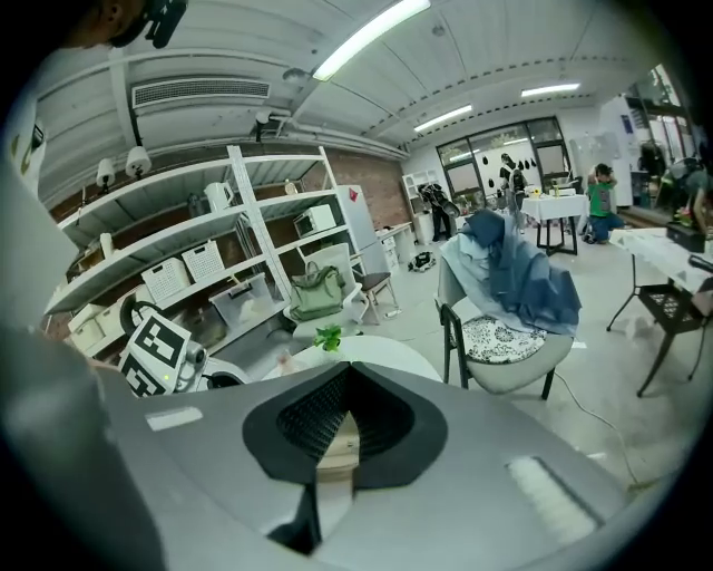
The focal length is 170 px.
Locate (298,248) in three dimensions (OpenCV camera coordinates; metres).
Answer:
(-0.495, -0.285, 1.407)

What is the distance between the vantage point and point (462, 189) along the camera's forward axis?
3.758m

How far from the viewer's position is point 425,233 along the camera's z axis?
12.509 feet

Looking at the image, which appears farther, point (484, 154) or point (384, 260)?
point (484, 154)

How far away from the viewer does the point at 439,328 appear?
1.263 meters

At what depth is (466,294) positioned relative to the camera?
0.673m

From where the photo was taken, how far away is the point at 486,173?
3.163 metres

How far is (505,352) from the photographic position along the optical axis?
16.17 inches

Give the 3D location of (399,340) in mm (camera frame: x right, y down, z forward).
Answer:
(361, 487, 1303)

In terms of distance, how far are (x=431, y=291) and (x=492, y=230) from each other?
140.5cm

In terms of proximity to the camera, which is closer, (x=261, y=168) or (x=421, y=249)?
(x=261, y=168)

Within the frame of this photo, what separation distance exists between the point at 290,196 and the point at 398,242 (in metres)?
2.145

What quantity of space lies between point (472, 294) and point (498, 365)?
32.2 centimetres

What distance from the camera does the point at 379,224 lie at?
335.7 cm

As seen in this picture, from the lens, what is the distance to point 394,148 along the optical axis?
330.6cm

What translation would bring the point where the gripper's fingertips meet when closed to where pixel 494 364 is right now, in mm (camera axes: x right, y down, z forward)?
(437, 205, 296)

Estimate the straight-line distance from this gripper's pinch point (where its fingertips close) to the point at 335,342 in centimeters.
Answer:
29.2

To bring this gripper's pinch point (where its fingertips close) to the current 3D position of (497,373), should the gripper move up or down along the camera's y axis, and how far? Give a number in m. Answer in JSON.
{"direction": "down", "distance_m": 0.224}

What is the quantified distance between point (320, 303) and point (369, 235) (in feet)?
4.333

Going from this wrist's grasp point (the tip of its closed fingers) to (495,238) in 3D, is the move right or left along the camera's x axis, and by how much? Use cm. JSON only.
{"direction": "right", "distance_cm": 54.2}

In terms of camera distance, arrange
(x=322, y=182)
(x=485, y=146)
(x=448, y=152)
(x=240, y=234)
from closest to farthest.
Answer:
(x=240, y=234)
(x=322, y=182)
(x=485, y=146)
(x=448, y=152)

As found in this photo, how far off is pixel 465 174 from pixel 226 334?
5572mm

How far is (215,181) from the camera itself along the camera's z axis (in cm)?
113.4

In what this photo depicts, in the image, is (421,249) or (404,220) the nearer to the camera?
(421,249)

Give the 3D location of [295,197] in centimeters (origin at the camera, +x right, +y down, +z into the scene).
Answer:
(-54.9, -76.9, 142.4)

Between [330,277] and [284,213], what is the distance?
1.178 metres

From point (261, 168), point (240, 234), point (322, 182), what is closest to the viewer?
point (261, 168)
